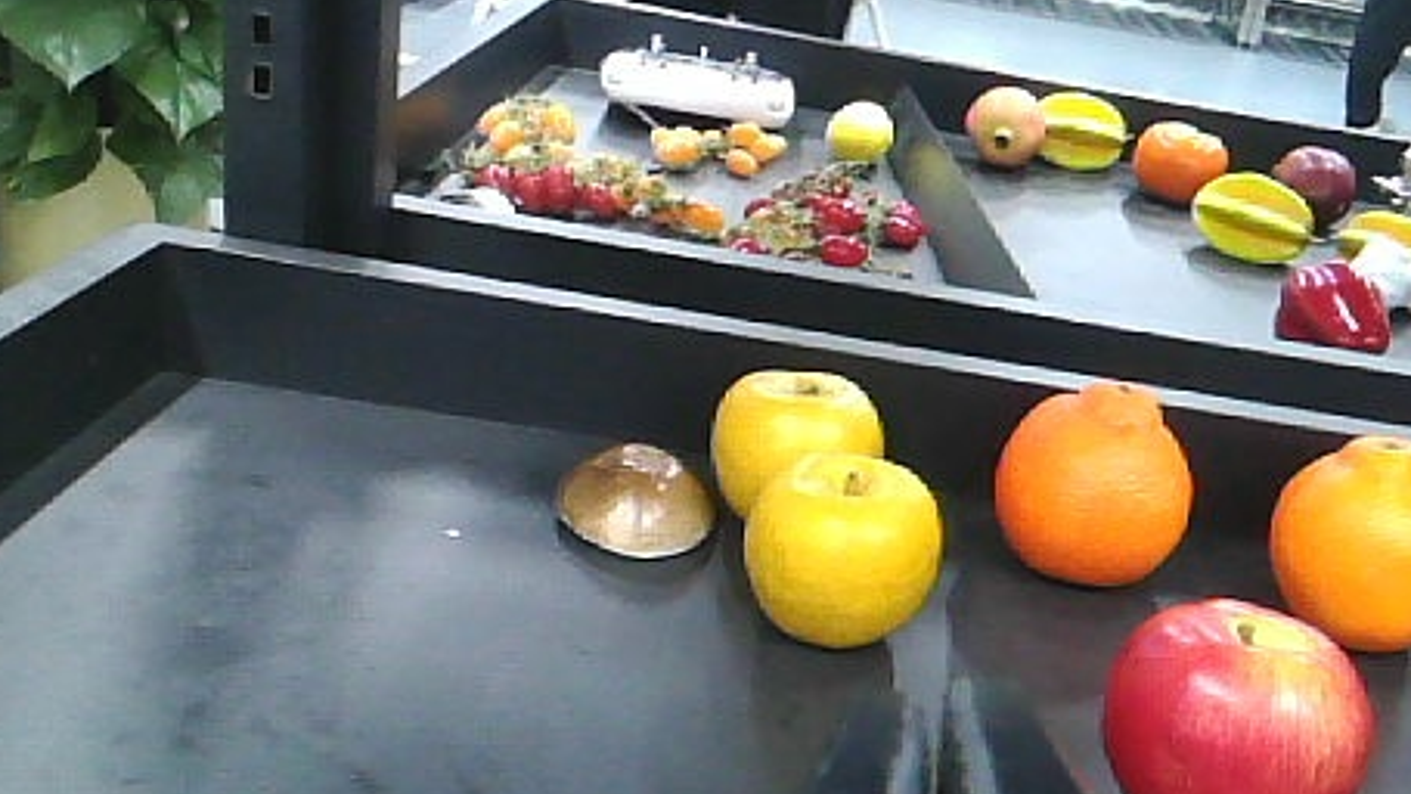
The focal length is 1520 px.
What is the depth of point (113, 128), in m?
2.122
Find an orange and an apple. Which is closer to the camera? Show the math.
Orange: pixel (1375, 547), depth ≈ 70.0 cm
Apple: pixel (1235, 711), depth ≈ 53.1 cm
Comparison: 53.1 < 70.0
Closer: apple
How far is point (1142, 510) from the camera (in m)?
0.713
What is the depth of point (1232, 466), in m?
0.808
